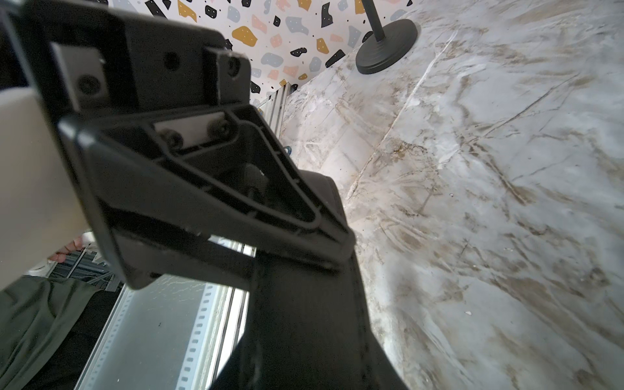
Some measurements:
**Quick sanity check: the point at (452, 45) more than 20 inches out from the camera?
1: Yes 2: No**
2

**Quick sanity check: the point at (474, 221) more than 19 inches out from the camera?
1: Yes 2: No**
2

**Quick sanity check: the point at (500, 136) more than 20 inches out from the camera?
1: Yes 2: No**
2

**Quick sanity check: the point at (123, 333) more than 14 inches out from the camera?
1: Yes 2: No**
1

**Quick sanity check: the point at (554, 204) more than 20 inches out from the camera?
1: No 2: Yes**
1

**Quick sanity check: the point at (478, 227) more than 10 inches out from the camera?
1: No 2: Yes**
1

**How far away does the point at (356, 200) sit from the point where this was shot?
1: 11.6 inches 2: 24.2 inches**
1

